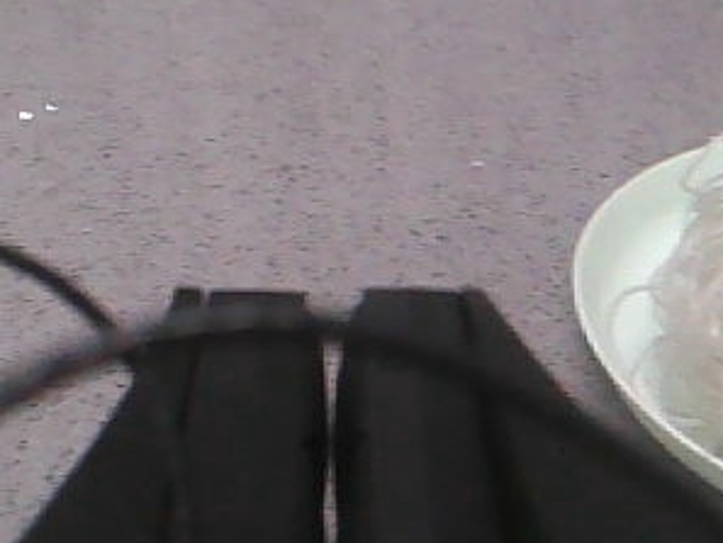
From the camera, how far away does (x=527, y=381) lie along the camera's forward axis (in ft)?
0.329

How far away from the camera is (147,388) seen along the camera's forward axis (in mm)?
95

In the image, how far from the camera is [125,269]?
0.433m

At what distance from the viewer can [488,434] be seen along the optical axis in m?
0.096

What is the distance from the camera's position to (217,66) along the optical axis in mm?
555

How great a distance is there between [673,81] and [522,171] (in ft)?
0.315

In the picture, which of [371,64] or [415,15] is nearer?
[371,64]

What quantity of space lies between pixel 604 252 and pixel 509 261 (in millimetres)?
37

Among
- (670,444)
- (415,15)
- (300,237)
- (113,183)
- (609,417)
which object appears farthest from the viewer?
(415,15)

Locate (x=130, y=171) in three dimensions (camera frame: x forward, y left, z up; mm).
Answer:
(486, 95, 40)

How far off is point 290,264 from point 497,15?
0.699 ft

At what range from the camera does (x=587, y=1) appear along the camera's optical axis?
0.581 m

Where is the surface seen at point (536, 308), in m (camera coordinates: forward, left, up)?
(0.399, -0.057, -0.012)

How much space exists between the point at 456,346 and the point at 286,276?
12.47 inches

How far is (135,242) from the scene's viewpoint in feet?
1.465

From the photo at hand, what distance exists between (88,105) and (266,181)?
0.370 feet

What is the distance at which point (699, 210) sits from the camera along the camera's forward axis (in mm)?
337

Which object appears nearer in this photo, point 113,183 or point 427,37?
point 113,183

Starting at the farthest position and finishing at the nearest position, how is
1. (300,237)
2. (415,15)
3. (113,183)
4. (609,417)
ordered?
1. (415,15)
2. (113,183)
3. (300,237)
4. (609,417)

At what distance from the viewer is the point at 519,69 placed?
53.1 centimetres

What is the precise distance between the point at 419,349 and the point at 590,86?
43.1 cm

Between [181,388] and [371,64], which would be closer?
[181,388]

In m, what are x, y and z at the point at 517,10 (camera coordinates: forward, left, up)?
(0.580, -0.077, 0.128)
